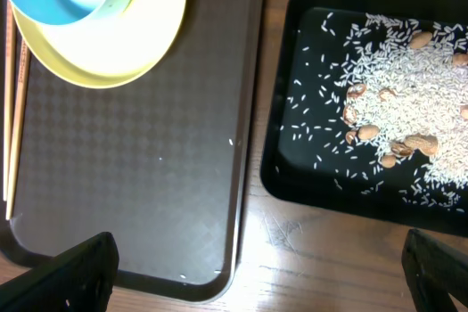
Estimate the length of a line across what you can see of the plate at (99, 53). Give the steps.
Real span ≈ 15.1 cm
Edges: (32, 52), (176, 32)
Span in pixels = √((176 − 32)² + (52 − 32)²) = 145 px
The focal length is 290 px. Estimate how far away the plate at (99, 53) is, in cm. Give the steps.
Depth = focal length × real span ÷ span in pixels = 290 × 15.1 ÷ 145 = 30.2 cm
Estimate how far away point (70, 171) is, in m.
0.33
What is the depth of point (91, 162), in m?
0.33
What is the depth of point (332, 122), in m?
0.28
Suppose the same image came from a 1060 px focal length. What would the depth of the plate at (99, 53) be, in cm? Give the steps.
Depth = focal length × real span ÷ span in pixels = 1060 × 15.1 ÷ 145 = 110.4 cm
